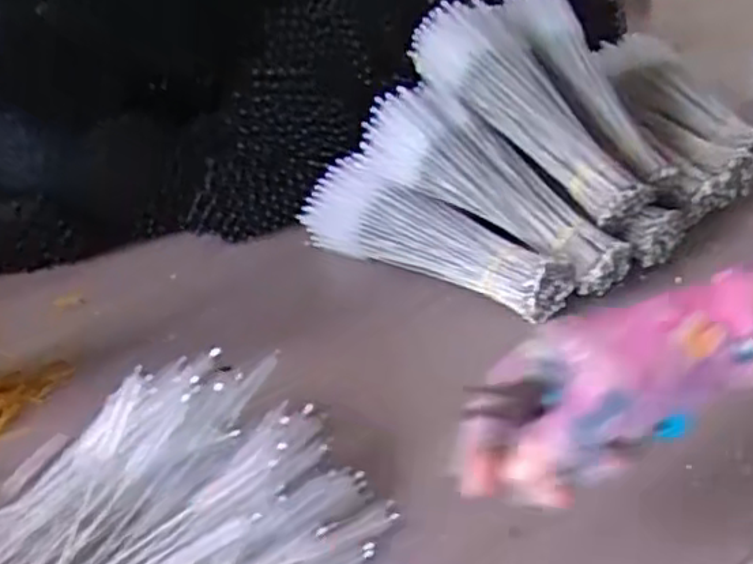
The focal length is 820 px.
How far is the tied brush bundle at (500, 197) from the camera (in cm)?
68.1
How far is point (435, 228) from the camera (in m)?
0.652
